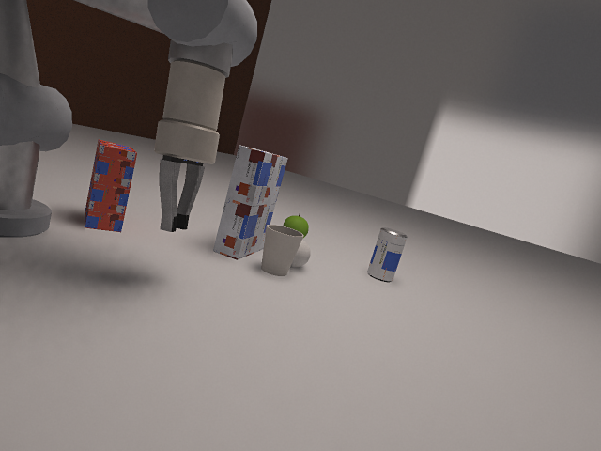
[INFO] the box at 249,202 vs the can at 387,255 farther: The can.
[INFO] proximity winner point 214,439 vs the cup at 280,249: Point 214,439.
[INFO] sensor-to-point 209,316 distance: 50 cm.
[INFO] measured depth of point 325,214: 187 cm.
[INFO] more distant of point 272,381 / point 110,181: Point 110,181.
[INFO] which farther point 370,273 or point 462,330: Point 370,273.
